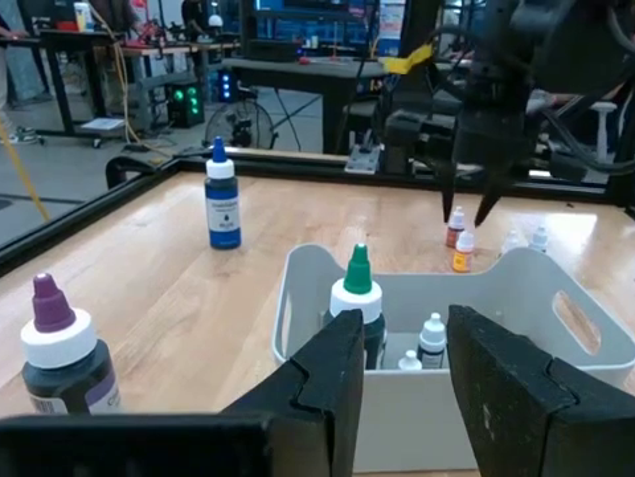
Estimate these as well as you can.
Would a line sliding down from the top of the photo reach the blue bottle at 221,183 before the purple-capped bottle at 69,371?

yes

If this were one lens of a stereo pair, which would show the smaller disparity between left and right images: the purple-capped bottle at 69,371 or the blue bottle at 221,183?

the blue bottle

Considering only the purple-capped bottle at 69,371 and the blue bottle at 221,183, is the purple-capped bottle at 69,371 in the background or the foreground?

the foreground

